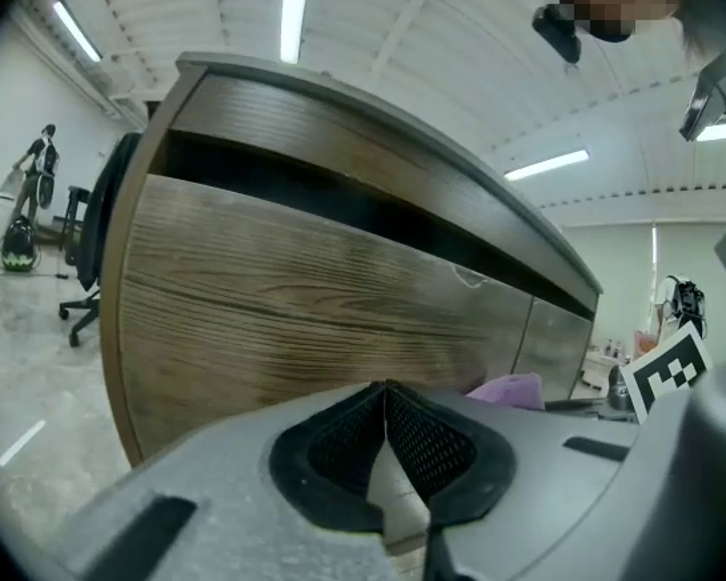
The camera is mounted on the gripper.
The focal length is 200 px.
Tell me if the spot at pixel (557, 193) is nearer to the camera than 1600 millimetres. Return a boolean.
False
Please tell me the depth of the cloth as seen from the camera. I need it in millimeters. Answer absent if you can't see it.
156 millimetres.
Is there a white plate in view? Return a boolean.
False
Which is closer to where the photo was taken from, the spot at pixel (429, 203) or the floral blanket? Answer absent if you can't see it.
absent
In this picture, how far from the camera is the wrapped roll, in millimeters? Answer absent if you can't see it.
absent
Find the depth of the spot at pixel (392, 100). I need it in millimeters.
1881 millimetres.
